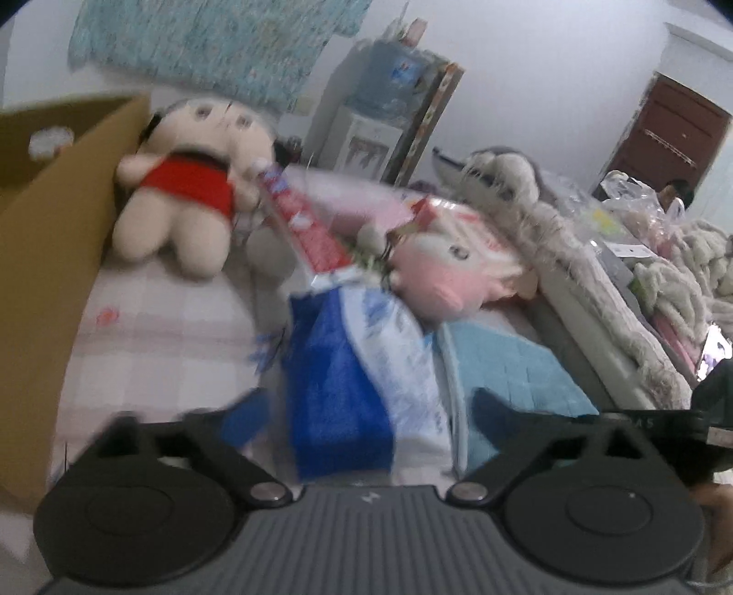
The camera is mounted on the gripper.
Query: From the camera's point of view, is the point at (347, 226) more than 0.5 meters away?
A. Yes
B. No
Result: B.
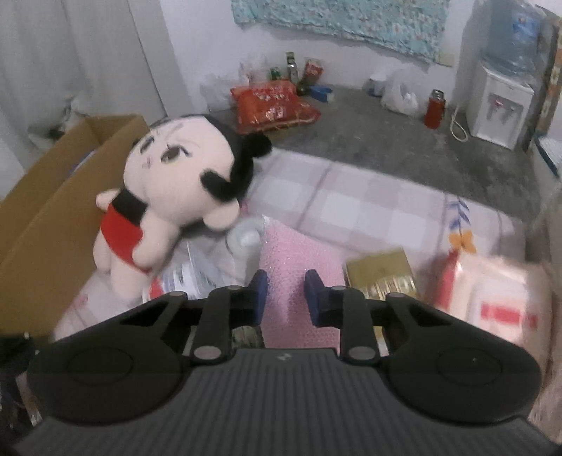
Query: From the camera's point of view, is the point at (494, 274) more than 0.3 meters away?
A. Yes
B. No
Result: B.
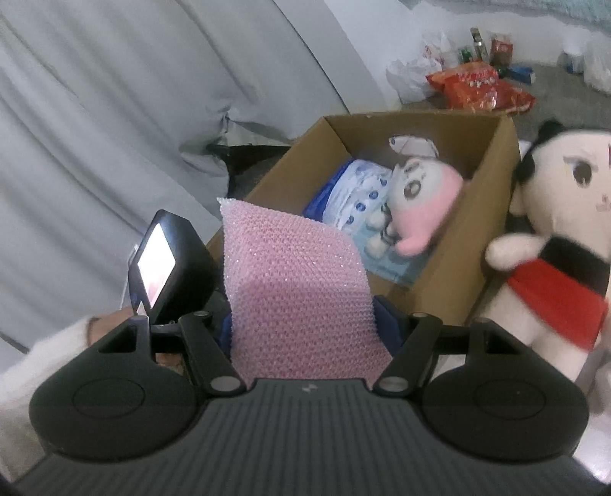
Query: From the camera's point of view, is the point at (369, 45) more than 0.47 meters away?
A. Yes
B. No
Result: A.
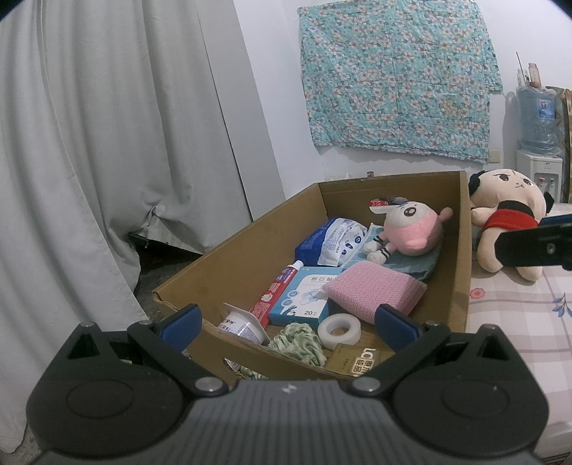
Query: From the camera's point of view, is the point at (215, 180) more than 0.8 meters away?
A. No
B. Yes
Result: B.
